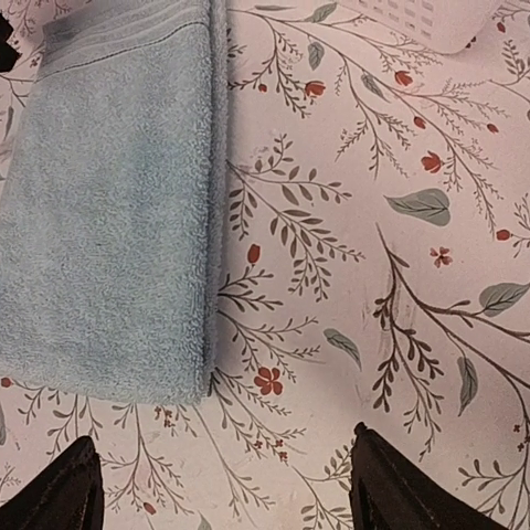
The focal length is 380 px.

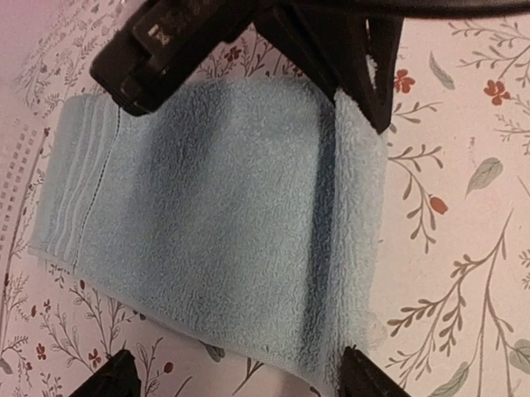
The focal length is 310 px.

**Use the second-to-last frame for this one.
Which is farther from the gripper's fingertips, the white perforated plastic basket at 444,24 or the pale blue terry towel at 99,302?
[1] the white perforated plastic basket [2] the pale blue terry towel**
1

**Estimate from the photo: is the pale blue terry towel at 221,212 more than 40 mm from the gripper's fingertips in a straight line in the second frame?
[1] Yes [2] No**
1

